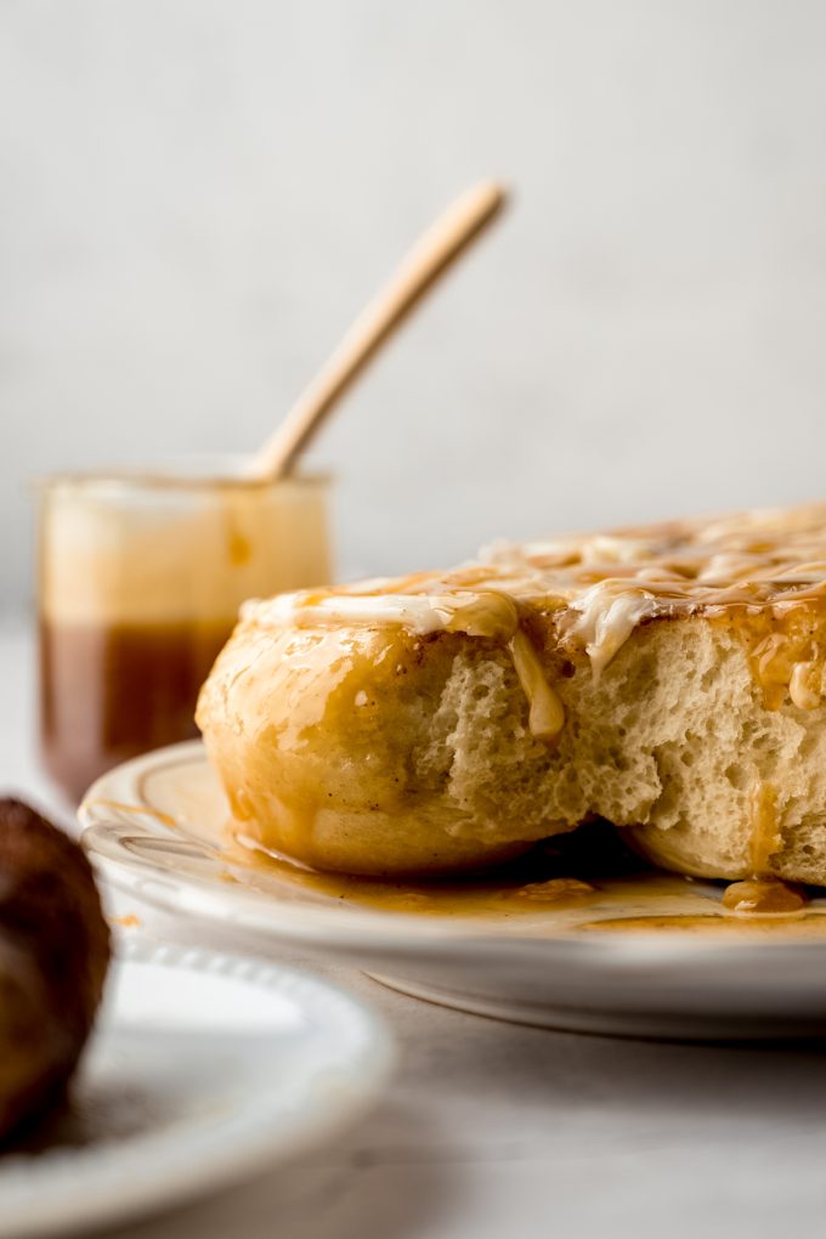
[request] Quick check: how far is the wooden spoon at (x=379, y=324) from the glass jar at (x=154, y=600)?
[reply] Somewhere around 8.8 centimeters.
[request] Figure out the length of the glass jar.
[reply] Somewhere around 9.1 centimeters.
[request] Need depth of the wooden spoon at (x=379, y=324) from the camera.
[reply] Close to 62.3 centimeters.
